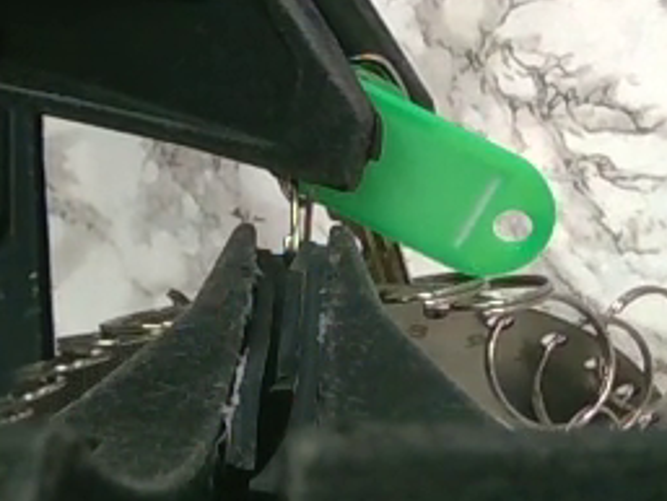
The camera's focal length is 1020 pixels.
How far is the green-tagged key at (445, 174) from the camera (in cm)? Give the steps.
Actual size ≈ 2.0 cm
Edges: (409, 245), (469, 129)
Size in pixels = √((469 − 409)² + (245 − 129)²) = 131 px
Distance from the camera = focal length × actual size / size in pixels = 1020 × 2.0 / 131 = 15.6 cm
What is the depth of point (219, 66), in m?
0.155
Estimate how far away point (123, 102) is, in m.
0.161
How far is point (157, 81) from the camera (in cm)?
16.0
